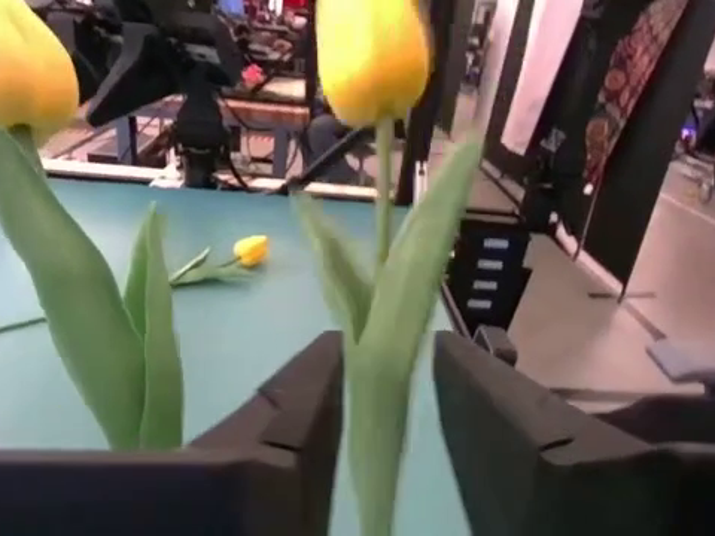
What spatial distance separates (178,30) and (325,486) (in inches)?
14.10

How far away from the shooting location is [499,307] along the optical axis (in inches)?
40.61

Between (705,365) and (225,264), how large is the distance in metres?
0.870

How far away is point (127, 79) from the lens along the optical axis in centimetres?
34.5

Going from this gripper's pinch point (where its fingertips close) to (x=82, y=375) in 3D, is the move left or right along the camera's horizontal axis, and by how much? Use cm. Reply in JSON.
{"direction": "left", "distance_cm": 8.0}

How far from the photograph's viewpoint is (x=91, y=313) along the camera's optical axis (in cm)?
12.1

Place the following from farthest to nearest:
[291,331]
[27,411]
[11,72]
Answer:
[291,331] > [27,411] > [11,72]

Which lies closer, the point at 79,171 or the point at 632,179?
the point at 79,171

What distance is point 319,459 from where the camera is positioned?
2.70 inches

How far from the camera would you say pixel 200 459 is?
1.36 inches

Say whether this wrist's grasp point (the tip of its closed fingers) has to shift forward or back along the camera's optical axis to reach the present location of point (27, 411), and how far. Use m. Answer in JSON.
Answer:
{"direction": "forward", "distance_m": 0.266}

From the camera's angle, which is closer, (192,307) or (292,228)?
(192,307)

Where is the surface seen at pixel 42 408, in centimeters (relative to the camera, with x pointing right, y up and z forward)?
(-25.4, -11.4, 38.1)

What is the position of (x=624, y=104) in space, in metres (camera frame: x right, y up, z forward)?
(1.468, 0.896, 2.660)

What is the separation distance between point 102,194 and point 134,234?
0.172 m

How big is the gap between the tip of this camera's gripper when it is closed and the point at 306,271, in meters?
0.535

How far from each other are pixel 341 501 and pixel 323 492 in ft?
0.997

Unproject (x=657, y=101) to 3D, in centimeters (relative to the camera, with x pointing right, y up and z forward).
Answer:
(166.6, 92.2, 268.8)

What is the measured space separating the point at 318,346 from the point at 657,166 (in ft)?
10.832

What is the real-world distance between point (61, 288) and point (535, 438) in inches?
4.51

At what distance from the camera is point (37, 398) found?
0.389 metres

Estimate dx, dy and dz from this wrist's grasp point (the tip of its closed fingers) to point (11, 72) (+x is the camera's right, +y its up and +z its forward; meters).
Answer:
(-0.095, 0.069, 0.009)

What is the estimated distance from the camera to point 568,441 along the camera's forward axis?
6.1 centimetres

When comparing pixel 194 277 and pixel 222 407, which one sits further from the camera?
pixel 194 277

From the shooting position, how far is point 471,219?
0.914 m

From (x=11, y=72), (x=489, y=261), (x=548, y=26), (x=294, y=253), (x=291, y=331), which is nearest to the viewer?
(x=11, y=72)

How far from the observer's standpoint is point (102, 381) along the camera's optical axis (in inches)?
4.84
